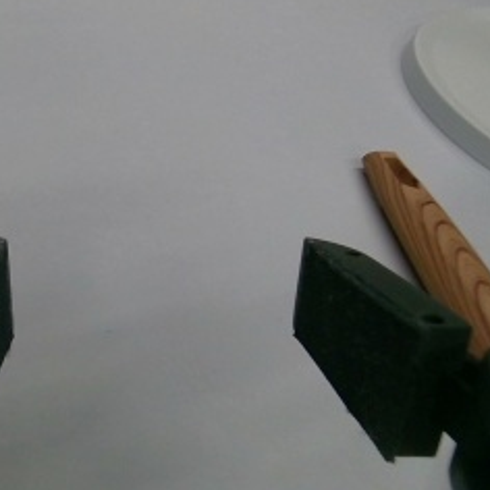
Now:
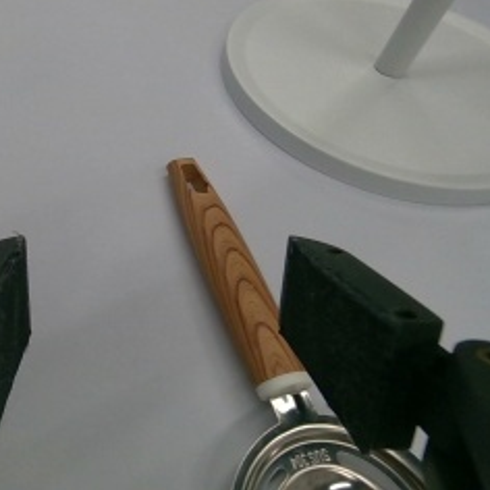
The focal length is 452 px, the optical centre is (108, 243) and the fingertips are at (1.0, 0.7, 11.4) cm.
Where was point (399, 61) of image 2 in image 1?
out of view
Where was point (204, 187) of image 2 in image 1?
[413, 183]
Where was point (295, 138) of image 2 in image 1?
out of view
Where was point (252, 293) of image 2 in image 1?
out of view
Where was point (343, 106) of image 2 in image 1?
out of view
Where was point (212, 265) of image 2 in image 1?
[438, 263]
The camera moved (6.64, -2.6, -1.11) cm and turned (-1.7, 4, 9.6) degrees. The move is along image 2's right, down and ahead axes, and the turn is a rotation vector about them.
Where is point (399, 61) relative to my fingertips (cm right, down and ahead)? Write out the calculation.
Same point in image 1: out of view, so can't triangulate
Depth by eye ≈ 28.0 cm
Right of the camera ≈ 18.3 cm
Down from the camera ≈ -11.4 cm
Offset = (right, down, depth) − fingertips = (18.3, -11.4, 28.0) − (1.0, 0.7, 11.4) = (17.3, -12.1, 16.6) cm
Would the fingertips close on that exact spot? no
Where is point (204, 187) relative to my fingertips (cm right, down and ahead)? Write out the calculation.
Same point in image 1: (413, 183)
Lens distortion: small
With the camera's turn undone = (413, 183) rotated by (1.7, -4, -9.6) degrees = (356, 126)
Shift in x = 356 − 204 = 152 px
Pixels from centre = 356 − 108 = 248 px
Depth = (focal length × move right − pixels from centre × move ahead) ÷ shift = (452 × 6.64 − 248 × (-1.11)) ÷ 152 = (3001.28 − (-275.28)) ÷ 152 = 3276.56 ÷ 152 = 21.6 cm
Right of the camera = (x − centre x) × depth ÷ focal length = (204 − 108) × 21.6 ÷ 452 = 4.6 cm
Down from the camera = (y − centre y) × depth ÷ focal length = (187 − 243) × 21.6 ÷ 452 = -2.7 cm
Offset = (right, down, depth) − fingertips = (4.6, -2.7, 21.6) − (1.0, 0.7, 11.4) = (3.6, -3.4, 10.2) cm
Would the fingertips close on that exact spot? no
